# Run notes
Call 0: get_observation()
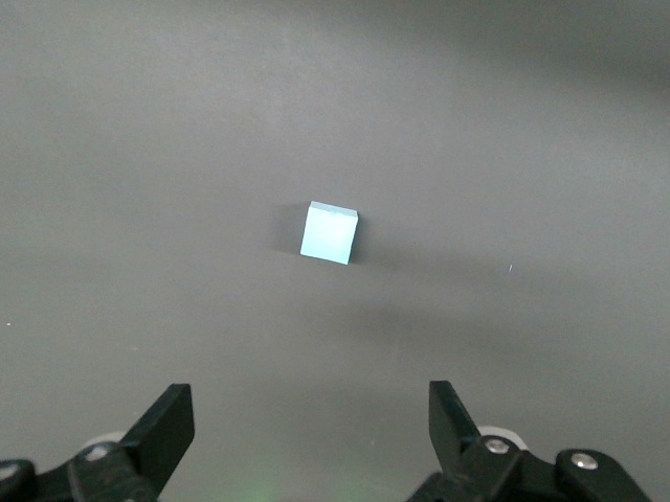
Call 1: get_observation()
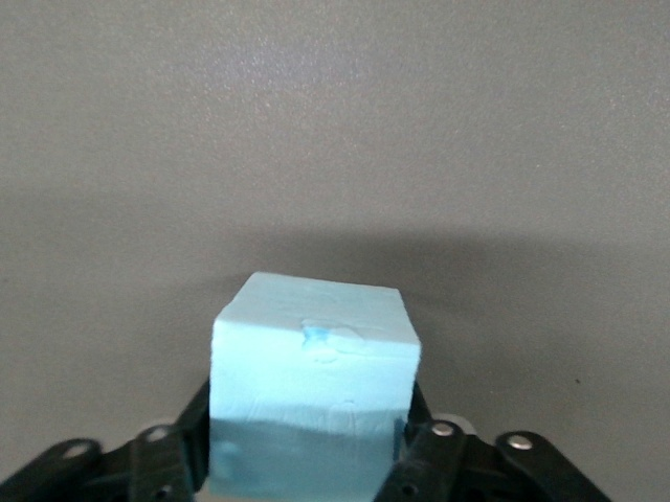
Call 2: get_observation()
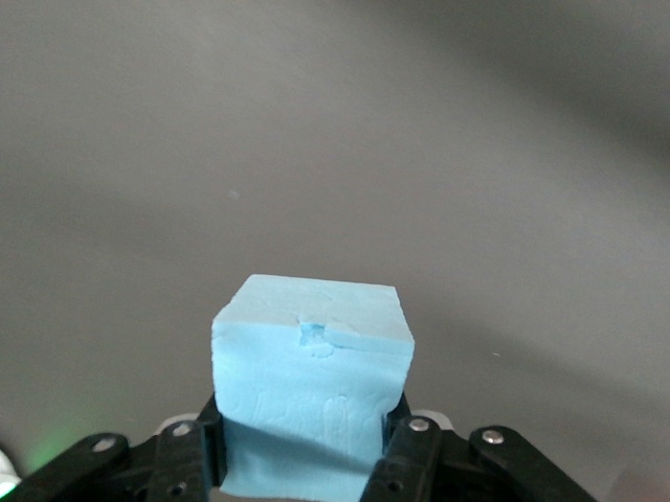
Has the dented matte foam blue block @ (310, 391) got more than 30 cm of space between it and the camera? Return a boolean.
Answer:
False
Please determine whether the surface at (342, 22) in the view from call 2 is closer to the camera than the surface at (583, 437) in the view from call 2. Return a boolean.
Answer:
True
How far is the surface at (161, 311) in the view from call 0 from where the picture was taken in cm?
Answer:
Roughly 58.2 cm.
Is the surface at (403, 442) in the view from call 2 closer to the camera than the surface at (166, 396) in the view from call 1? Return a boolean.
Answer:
True
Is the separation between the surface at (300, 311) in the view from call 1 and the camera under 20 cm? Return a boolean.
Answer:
True
